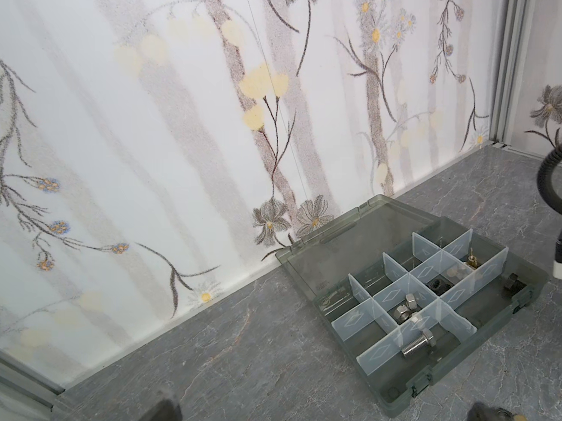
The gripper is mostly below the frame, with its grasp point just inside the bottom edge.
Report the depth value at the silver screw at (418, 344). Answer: That's 40.8 cm.
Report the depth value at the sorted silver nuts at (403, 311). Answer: That's 42.3 cm.
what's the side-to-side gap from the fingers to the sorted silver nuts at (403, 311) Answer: Just about 12.4 cm right.
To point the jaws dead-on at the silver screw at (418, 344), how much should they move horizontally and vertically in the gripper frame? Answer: Aligning the claw with the silver screw at (418, 344) in gripper coordinates takes 14.1 cm right and 21.0 cm down.
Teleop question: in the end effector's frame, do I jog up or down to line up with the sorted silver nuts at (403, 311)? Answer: In the end effector's frame, the vertical direction toward the sorted silver nuts at (403, 311) is down.
